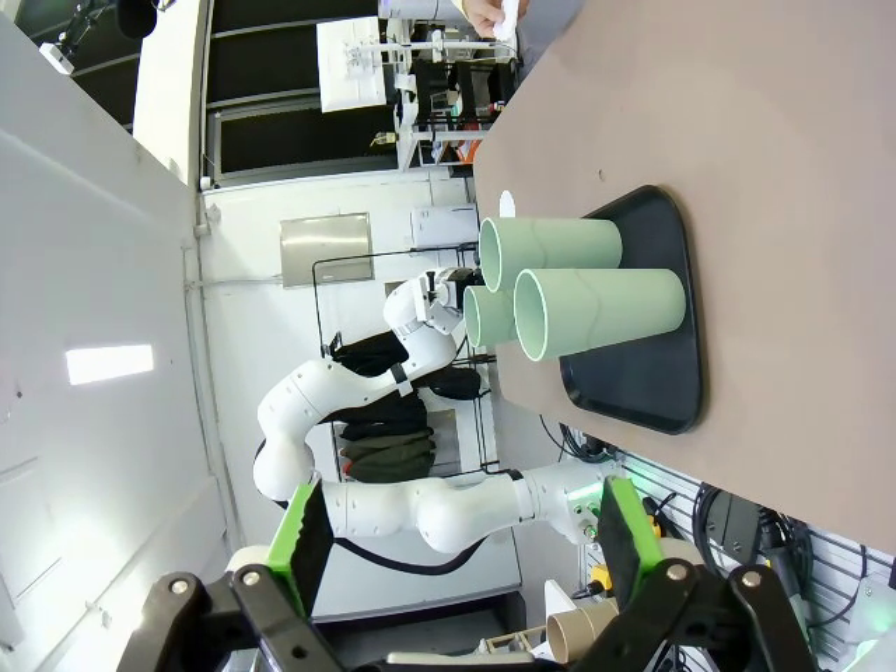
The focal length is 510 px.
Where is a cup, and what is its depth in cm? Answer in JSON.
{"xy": [518, 244], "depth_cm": 53.6}
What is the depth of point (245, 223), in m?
3.94
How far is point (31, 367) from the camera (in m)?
1.50
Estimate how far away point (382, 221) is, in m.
4.23
